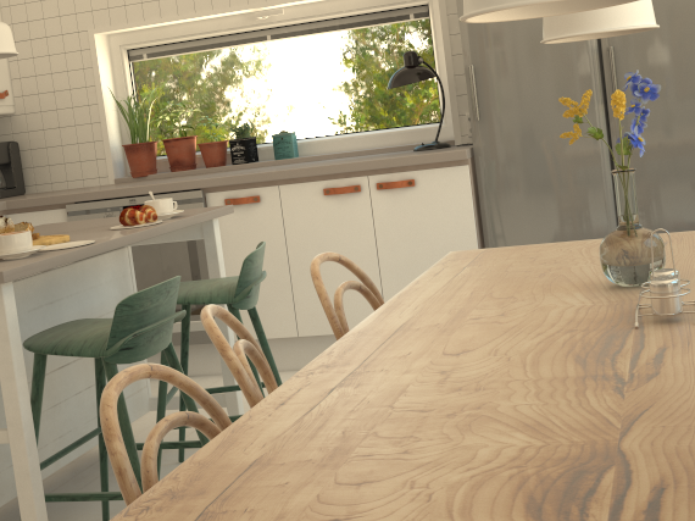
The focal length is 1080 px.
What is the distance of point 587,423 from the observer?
3.93 feet

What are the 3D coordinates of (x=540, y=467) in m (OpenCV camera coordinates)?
(0.19, 0.20, 1.08)

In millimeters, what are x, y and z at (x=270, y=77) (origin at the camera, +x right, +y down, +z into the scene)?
(-400, -946, 5554)

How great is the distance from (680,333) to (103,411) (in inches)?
31.9

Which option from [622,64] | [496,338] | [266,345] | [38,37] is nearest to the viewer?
[496,338]

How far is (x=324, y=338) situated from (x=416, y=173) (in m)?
0.89

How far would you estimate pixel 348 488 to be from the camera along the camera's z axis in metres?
1.09

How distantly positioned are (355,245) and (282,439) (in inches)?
138

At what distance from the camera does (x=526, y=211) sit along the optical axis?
15.1 ft

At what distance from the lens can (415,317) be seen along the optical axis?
193cm

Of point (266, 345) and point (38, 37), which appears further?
point (38, 37)

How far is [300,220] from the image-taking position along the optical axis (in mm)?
4847

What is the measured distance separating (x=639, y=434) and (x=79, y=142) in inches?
196

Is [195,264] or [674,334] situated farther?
[195,264]

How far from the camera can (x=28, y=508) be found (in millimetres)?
2726

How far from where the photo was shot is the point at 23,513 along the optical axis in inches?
108

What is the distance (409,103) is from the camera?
537 centimetres

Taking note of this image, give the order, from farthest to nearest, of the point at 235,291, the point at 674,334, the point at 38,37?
the point at 38,37 > the point at 235,291 > the point at 674,334

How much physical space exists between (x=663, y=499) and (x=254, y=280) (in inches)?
99.5

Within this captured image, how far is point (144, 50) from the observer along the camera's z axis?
5.73 metres

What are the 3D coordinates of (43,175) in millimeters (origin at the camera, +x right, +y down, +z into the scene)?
(-1634, -460, 5819)

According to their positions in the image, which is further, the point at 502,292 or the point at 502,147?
the point at 502,147

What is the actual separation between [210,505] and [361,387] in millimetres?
426
